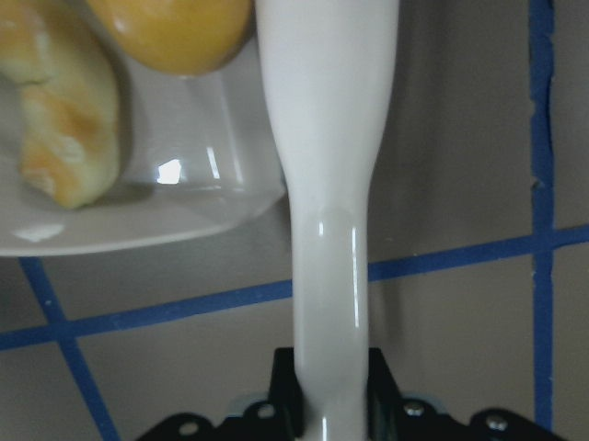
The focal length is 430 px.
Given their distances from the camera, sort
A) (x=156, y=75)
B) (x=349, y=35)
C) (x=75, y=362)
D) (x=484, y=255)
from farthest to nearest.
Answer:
(x=75, y=362) > (x=484, y=255) > (x=156, y=75) > (x=349, y=35)

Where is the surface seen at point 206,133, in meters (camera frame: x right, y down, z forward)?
(-0.040, -0.036, 0.180)

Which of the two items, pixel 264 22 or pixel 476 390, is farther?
pixel 476 390

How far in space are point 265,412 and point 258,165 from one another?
104mm

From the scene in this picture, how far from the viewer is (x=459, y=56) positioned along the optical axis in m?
0.17

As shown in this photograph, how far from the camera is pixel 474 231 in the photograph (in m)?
0.20

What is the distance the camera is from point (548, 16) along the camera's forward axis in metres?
0.17

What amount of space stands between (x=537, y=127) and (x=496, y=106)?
0.02 m

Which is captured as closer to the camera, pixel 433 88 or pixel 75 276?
pixel 433 88

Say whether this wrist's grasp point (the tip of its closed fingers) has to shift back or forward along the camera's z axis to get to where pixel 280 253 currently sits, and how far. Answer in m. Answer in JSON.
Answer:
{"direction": "forward", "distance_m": 0.043}

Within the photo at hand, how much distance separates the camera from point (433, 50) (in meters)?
0.17

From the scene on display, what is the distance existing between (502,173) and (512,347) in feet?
0.31

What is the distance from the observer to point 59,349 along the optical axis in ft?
0.73

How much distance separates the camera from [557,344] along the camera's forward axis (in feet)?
0.72

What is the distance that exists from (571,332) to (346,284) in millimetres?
171

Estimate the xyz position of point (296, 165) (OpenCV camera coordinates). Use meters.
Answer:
(-0.001, -0.013, 0.110)

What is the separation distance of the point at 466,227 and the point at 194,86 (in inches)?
5.37

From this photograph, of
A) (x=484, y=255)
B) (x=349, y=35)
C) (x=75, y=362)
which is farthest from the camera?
(x=75, y=362)

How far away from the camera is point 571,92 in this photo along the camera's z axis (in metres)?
0.18

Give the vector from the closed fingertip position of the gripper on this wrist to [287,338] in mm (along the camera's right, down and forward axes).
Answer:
(-17, 2, 59)

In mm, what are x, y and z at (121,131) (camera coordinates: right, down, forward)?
(-77, -37, 182)

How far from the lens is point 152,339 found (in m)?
0.22

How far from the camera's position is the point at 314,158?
10.7cm

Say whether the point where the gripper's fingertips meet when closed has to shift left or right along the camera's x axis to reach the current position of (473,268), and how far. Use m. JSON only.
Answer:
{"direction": "right", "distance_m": 0.073}

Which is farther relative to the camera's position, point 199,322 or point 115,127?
point 199,322

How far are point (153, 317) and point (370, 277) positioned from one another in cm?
11.0

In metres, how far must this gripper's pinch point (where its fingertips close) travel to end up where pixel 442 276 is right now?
0.08
